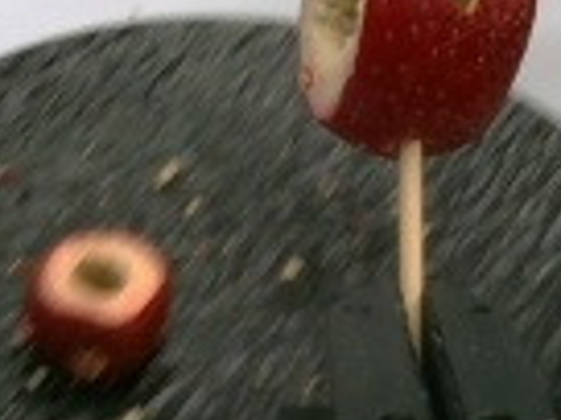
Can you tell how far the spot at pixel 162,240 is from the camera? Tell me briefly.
Around 222 millimeters.
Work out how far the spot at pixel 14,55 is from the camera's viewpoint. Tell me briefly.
Close to 247 millimeters.
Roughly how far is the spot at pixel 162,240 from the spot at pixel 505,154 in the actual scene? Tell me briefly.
Straight line: 100 millimeters.
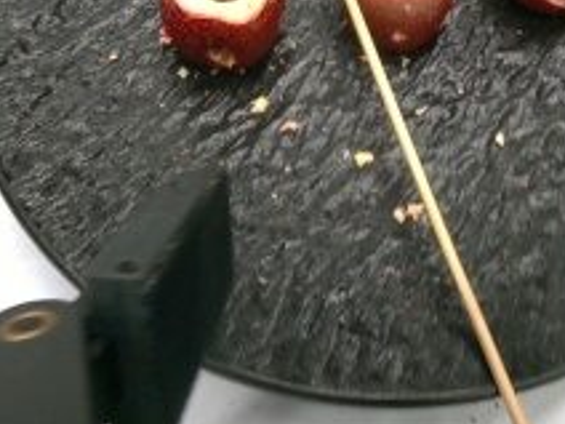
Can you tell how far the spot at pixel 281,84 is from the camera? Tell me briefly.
Around 149 millimeters.
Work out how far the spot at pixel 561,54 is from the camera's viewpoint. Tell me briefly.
Close to 148 millimeters.
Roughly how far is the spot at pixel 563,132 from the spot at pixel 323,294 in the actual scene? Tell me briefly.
Straight line: 75 millimeters.
